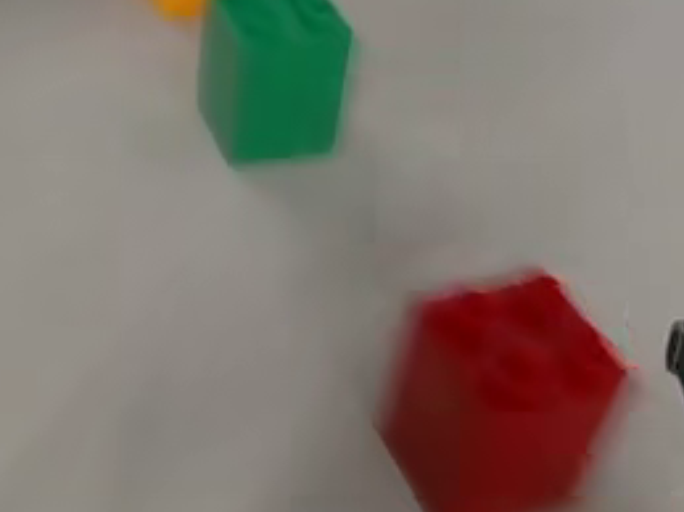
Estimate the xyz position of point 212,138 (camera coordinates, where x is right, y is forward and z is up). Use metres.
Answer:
(-0.036, 0.291, 0.033)

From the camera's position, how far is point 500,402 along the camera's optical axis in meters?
0.182

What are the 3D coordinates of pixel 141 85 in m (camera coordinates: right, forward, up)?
(-0.059, 0.305, 0.050)

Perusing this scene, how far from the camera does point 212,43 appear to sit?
278 mm

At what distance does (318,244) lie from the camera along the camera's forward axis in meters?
0.264

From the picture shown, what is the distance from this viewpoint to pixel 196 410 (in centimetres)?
21.8

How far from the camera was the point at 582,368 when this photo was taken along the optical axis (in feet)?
0.619

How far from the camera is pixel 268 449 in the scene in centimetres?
21.3

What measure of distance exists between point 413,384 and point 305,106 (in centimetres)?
9.4

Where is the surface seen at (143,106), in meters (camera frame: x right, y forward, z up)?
(-0.057, 0.298, 0.043)

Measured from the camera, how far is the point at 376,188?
282 mm

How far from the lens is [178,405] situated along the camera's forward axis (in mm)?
219

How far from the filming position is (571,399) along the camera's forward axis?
0.184 meters
